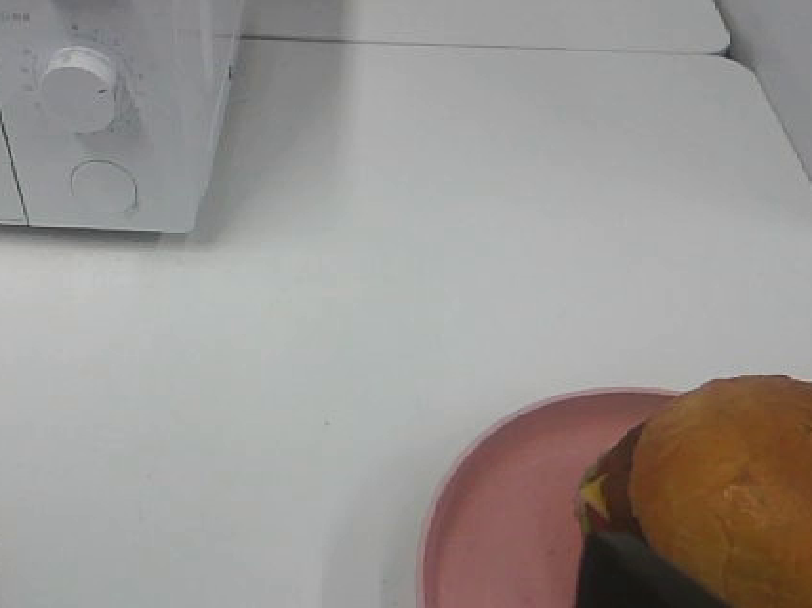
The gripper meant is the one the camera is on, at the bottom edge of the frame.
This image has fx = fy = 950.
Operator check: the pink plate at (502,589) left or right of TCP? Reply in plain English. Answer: Right!
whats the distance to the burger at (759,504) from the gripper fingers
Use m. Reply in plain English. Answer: roughly 0.232 m
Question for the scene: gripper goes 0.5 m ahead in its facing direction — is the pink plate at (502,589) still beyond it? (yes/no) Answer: No.
